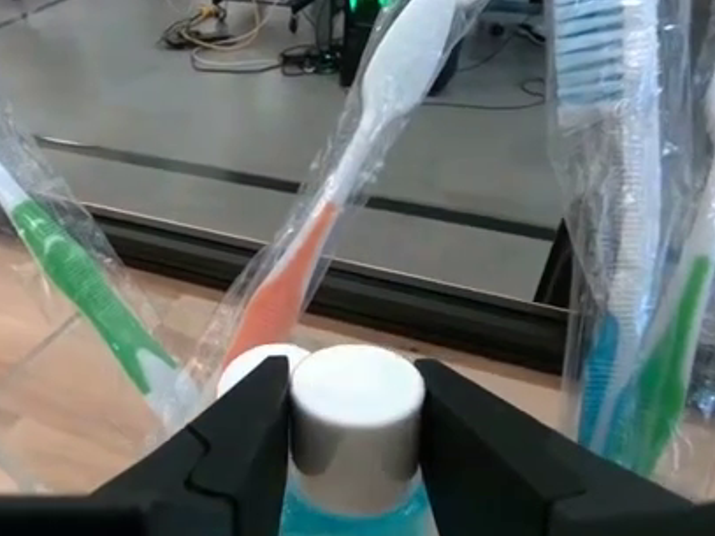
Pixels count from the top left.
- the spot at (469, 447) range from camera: 3 inches.
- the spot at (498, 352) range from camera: 10 inches.
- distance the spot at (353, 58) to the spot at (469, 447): 108 inches.
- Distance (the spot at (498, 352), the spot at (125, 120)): 97 inches.
